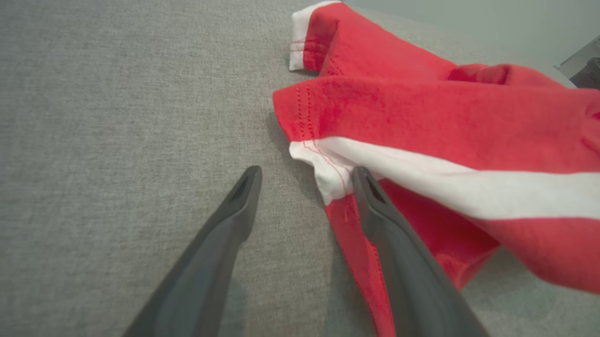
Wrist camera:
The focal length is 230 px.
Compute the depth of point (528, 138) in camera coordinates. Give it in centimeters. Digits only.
9.5
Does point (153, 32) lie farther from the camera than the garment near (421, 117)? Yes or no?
yes
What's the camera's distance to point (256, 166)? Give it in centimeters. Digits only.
9.9
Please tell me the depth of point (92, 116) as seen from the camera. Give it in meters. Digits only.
0.102
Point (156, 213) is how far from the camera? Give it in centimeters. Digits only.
9.0
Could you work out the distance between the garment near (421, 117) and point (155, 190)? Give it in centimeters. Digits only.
11.8
